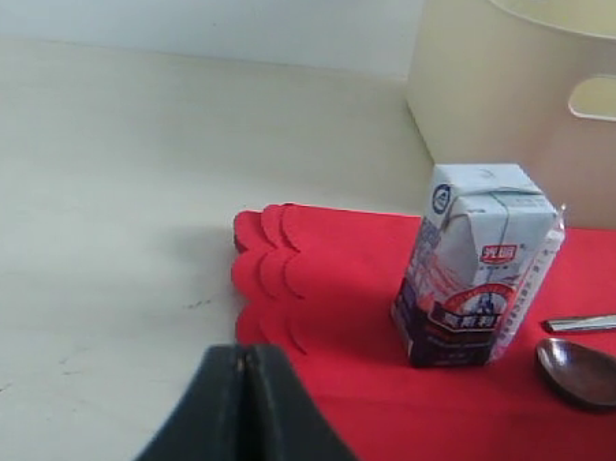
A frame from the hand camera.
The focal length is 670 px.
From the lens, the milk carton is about 29.1 centimetres away.
